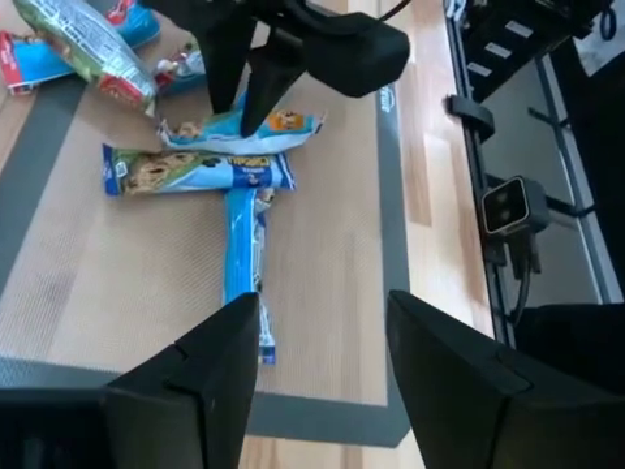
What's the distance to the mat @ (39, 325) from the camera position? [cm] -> Approx. 22.3 cm
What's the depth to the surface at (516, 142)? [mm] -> Approx. 2056 mm
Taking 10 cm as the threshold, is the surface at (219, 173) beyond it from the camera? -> Yes
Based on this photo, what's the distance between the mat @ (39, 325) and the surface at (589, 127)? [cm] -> Approx. 258.8 cm
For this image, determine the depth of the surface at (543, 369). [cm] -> Approx. 6.7 cm
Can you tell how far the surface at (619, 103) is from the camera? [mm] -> Approx. 2099 mm
